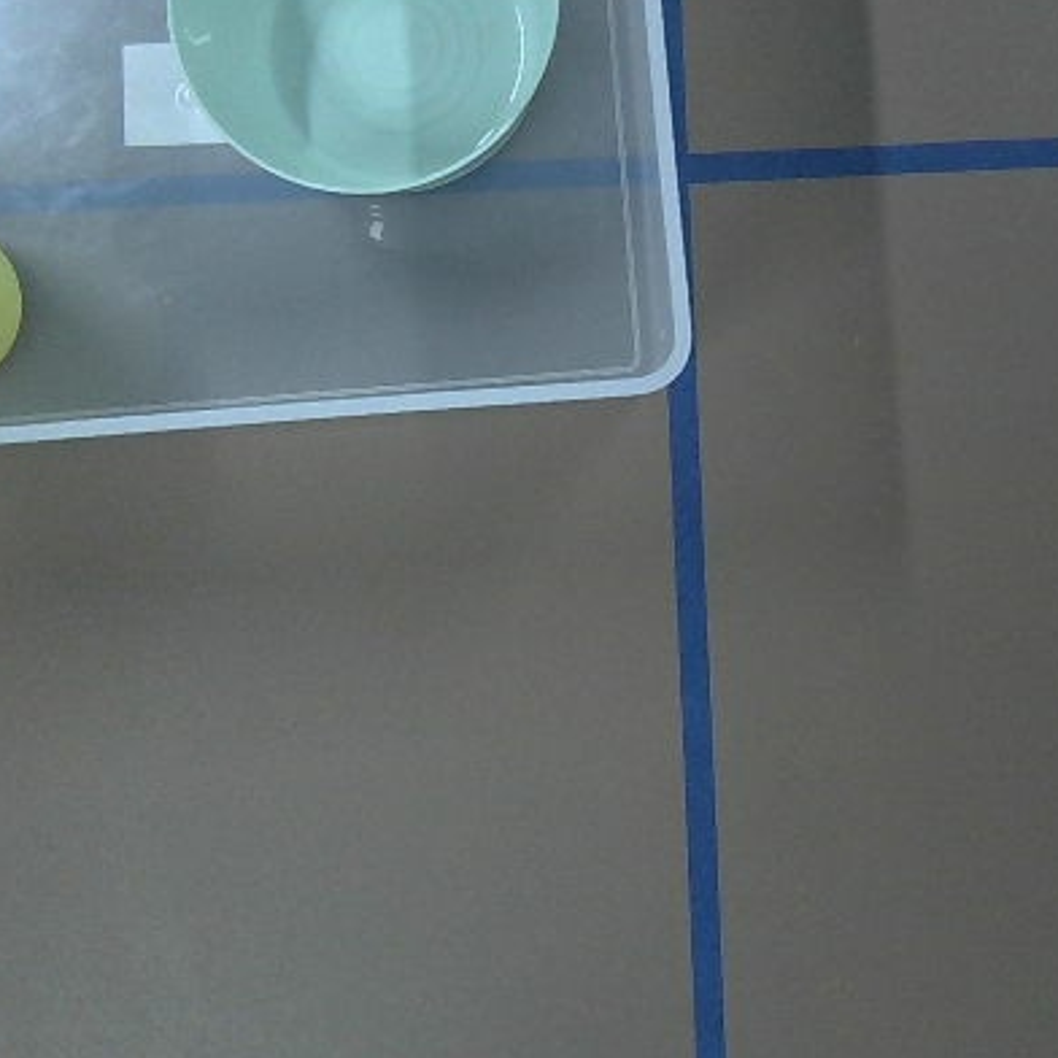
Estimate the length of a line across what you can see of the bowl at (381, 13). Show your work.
Actual span ~ 12.1 cm
Edge pixels: (168, 13), (557, 13)
Span in pixels = 557 - 168 = 389 px
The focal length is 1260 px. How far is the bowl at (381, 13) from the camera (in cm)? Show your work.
Distance = focal length * actual span / span in pixels = 1260 * 12.1 / 389 = 39.2 cm
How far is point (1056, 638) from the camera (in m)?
0.425
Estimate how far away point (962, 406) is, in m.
0.425
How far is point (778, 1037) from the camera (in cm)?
42.5
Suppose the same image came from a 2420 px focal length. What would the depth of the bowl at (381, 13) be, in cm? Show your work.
Distance = focal length * actual span / span in pixels = 2420 * 12.1 / 389 = 75.3 cm
